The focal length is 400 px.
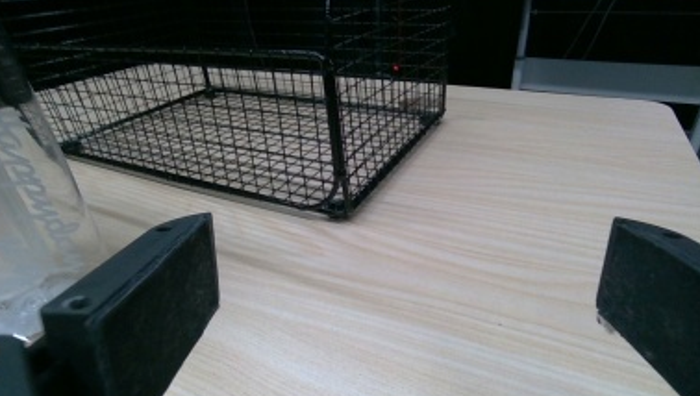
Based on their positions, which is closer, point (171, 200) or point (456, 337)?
point (456, 337)

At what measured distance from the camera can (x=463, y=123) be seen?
39.2 centimetres

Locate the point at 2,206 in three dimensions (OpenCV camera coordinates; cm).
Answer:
(-13.2, 0.3, 15.8)

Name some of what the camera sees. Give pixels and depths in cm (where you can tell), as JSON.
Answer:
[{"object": "jar", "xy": [19, 226], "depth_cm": 16.3}, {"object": "basket", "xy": [252, 115]}]

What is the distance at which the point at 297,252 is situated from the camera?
0.236 m

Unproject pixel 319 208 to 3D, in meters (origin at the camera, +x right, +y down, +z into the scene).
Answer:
(-0.019, 0.007, 0.259)

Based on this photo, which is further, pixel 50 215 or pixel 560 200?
pixel 560 200

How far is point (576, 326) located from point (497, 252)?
5.8 cm

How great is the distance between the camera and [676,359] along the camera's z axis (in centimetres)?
7.1

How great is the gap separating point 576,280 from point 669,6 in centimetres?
193.1

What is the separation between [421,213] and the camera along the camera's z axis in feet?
0.856

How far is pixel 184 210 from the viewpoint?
0.945 ft

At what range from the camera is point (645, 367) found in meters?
0.155

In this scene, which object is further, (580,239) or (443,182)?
(443,182)

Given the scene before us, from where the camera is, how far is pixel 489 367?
16.1 centimetres

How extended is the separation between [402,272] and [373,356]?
54mm

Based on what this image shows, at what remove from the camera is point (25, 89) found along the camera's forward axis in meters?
0.164

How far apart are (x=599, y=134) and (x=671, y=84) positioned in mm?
1535
